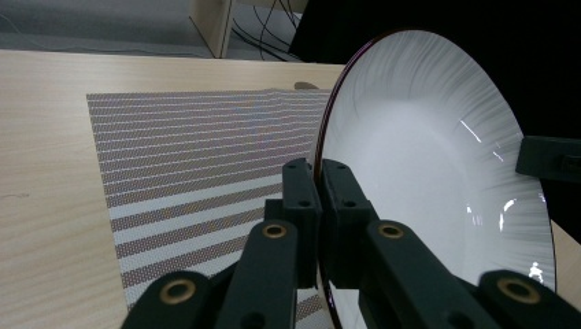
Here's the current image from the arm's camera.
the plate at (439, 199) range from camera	182 mm
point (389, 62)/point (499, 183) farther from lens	Point (499, 183)
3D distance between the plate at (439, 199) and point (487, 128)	58 mm
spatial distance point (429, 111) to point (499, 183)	67 mm
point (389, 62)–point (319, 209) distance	115 mm
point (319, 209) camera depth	78 mm
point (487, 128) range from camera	190 mm
